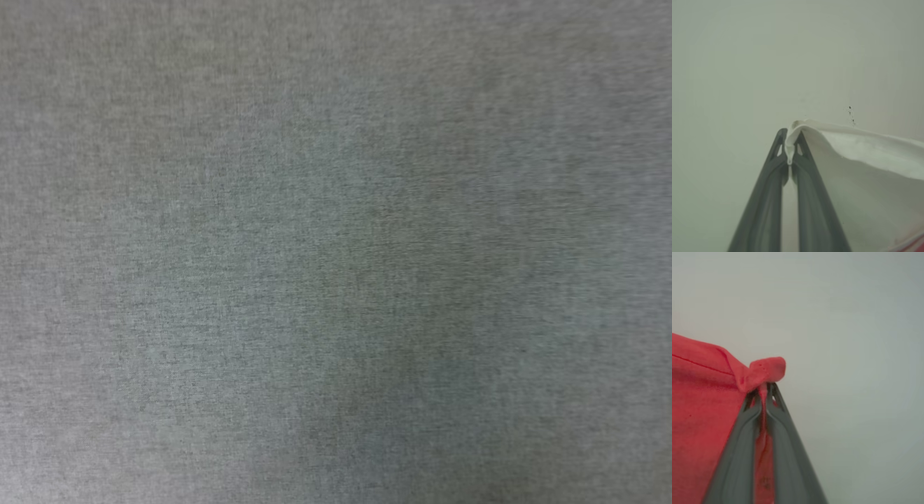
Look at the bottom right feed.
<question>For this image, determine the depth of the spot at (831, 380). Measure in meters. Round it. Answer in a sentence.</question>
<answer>From the lens, the spot at (831, 380) is about 0.28 meters away.</answer>
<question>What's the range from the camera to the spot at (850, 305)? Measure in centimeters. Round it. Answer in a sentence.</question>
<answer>Along the camera's viewing axis, the spot at (850, 305) is 25 centimeters out.</answer>
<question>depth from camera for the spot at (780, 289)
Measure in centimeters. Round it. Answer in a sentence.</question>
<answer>The camera is separated from the spot at (780, 289) by 24 centimeters.</answer>
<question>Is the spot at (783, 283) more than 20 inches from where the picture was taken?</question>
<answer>no</answer>
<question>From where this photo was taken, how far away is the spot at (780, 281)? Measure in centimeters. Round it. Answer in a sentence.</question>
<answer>The distance between the lens and the spot at (780, 281) is 24 centimeters.</answer>
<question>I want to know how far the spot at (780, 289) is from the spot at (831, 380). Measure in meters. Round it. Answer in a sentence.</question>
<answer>A straight line from the spot at (780, 289) to the spot at (831, 380) would be 0.16 meters long.</answer>
